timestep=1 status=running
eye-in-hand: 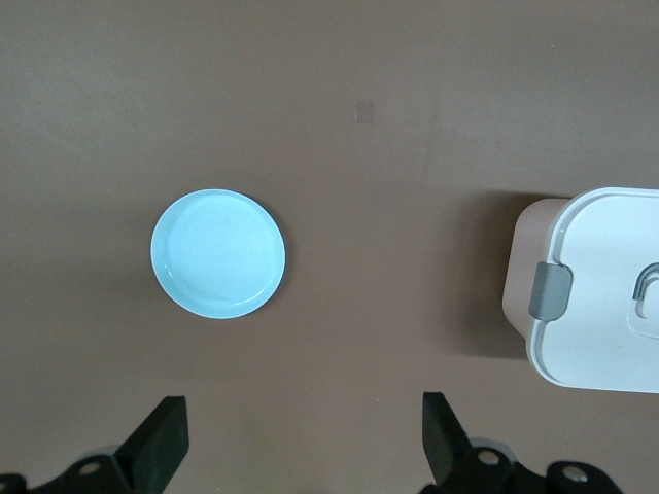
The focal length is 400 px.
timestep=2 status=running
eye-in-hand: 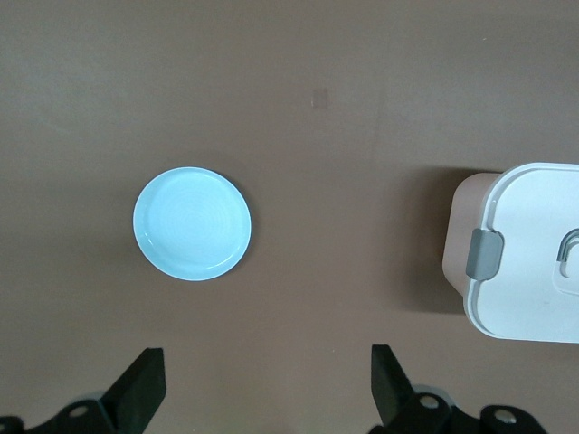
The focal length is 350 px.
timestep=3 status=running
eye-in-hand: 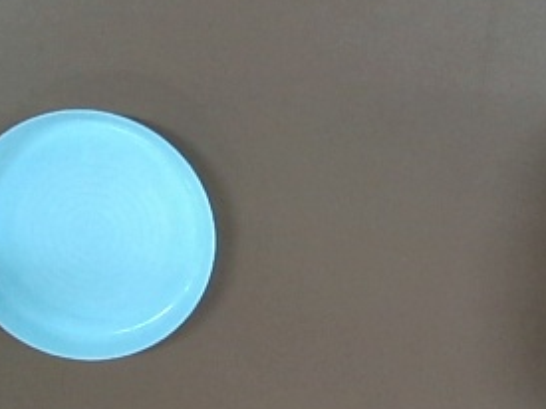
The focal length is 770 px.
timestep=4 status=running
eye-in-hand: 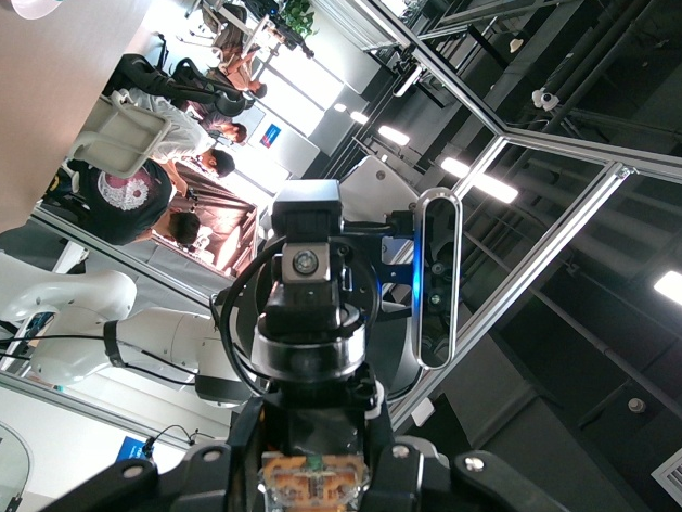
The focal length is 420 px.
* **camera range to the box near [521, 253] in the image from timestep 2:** 43.9 centimeters
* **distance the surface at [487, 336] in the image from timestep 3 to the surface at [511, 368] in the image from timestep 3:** 3.3 centimeters
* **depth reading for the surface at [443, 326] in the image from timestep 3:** 58.7 centimeters
